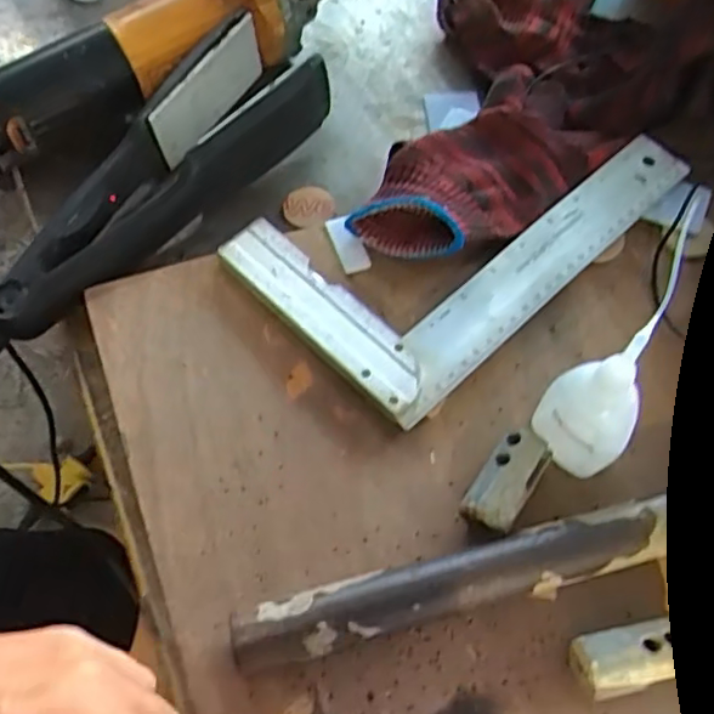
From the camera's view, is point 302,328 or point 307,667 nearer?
point 307,667

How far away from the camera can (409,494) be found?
14.55 inches

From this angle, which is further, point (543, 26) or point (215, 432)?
point (543, 26)

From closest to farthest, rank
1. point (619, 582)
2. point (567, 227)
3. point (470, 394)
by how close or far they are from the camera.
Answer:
1. point (619, 582)
2. point (470, 394)
3. point (567, 227)

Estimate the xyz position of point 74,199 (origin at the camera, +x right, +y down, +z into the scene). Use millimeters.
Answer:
(-165, -92, 435)

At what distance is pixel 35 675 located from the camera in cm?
25.6

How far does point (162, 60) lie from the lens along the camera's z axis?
0.480 m

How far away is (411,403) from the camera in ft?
1.251

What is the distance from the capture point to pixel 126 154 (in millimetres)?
448

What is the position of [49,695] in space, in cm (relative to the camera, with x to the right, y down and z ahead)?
(-10.2, 11.2, 24.7)

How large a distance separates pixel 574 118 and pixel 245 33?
0.225 metres

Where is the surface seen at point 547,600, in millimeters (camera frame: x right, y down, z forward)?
(88, 113, 346)

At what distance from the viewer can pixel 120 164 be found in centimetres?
44.5

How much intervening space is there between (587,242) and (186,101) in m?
0.258

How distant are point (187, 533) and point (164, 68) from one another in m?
0.302

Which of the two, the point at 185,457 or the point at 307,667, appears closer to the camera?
the point at 307,667

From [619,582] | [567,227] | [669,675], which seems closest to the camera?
[669,675]

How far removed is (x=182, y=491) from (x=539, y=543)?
0.172 metres

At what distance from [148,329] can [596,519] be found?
9.87 inches

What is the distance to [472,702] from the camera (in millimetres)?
325

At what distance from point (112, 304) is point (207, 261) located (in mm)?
58

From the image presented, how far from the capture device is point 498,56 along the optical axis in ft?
1.785

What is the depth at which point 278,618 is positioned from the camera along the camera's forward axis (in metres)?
0.316
